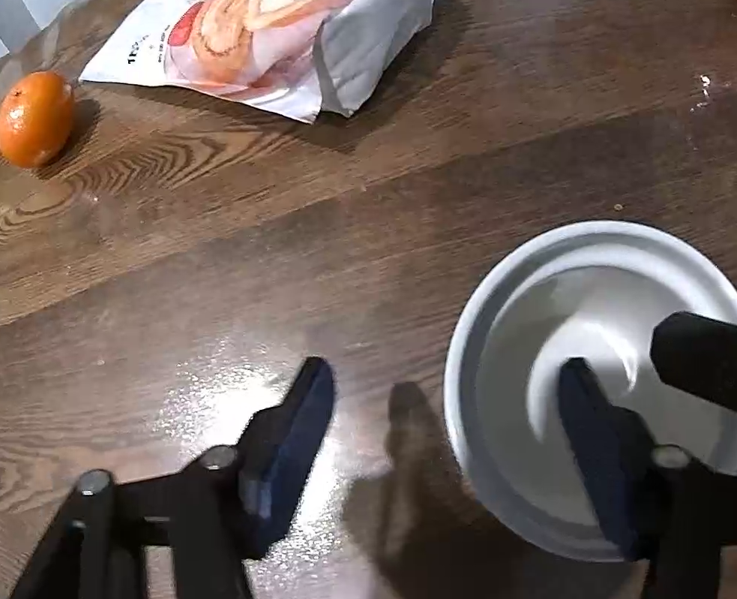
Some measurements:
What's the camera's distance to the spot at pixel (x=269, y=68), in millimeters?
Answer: 173mm.
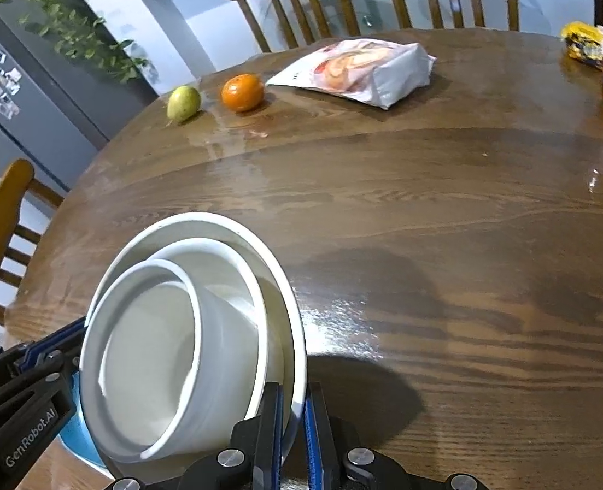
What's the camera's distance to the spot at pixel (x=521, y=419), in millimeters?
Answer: 155mm.
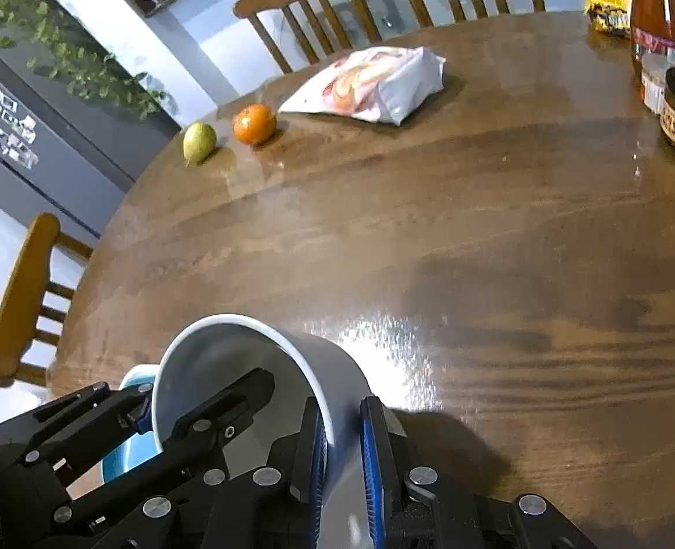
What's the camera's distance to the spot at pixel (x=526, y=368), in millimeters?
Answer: 193mm.
